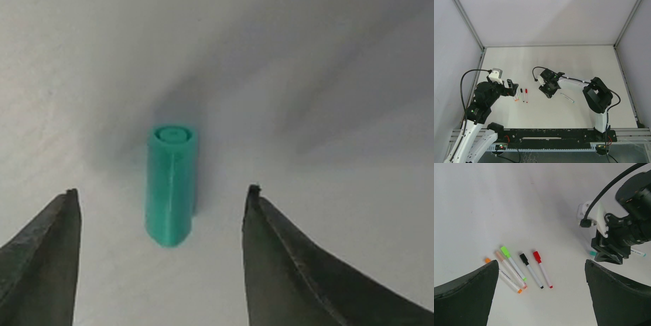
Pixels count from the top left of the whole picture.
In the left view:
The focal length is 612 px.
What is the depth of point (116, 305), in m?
0.185
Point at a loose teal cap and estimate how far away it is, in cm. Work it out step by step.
Location: (171, 185)
Opposite edges: (145, 185), (195, 187)
Size in the image = sqrt((195 - 145)^2 + (187 - 185)^2) = 50 px
Real size: about 1.3 cm
Distance from the camera = focal length * real size / size in the image = 612 * 1.3 / 50 = 15.9 cm
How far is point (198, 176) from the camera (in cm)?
16.2
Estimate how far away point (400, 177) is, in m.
0.161
